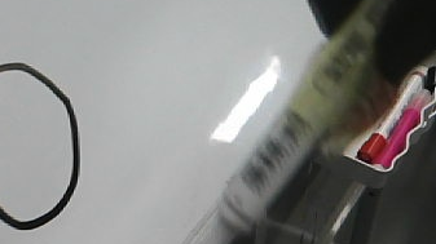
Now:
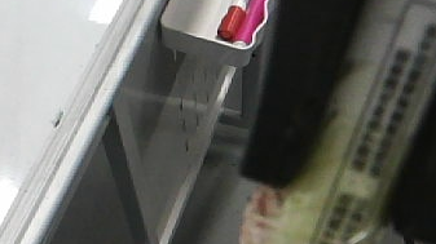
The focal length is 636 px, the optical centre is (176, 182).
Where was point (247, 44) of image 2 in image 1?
[386, 168]
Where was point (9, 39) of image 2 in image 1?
[206, 108]
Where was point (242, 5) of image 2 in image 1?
[384, 134]
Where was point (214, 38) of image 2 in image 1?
[354, 157]
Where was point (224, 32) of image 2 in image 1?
[364, 155]
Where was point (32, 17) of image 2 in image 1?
[227, 96]
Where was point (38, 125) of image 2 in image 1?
[215, 181]
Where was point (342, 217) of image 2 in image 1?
moved
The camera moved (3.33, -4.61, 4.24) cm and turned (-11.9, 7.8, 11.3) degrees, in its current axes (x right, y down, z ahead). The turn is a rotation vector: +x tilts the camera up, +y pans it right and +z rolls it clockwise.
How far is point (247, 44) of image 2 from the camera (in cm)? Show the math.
Match in image 1: (386, 168)
Lens distortion: small
Without the rotation = (386, 168) rotated by (11.9, -7.8, -11.3) degrees = (279, 4)
Parallax in y = 4 - 44 = -40 px
Pixels from centre = 4 - 182 = -178 px
Depth = (focal length · move down - pixels from centre · move ahead) / parallax = (636 · (-4.61) - (-178) · 4.24) / (-40) = (-2931.96 - (-754.72)) / (-40) = -2177.24 / (-40) = 54.4 cm
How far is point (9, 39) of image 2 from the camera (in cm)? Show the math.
Match in image 1: (206, 108)
Lens distortion: small
Without the rotation = (206, 108) rotated by (11.9, -7.8, -11.3) degrees = (89, -27)
Parallax in x = 89 - 9 = 80 px
Pixels from centre = 89 - 176 = -87 px
Depth = (focal length · move right - pixels from centre · move ahead) / parallax = (636 · 3.33 - (-87) · 4.24) / 80 = (2117.88 - (-368.88)) / 80 = 2486.76 / 80 = 31.1 cm
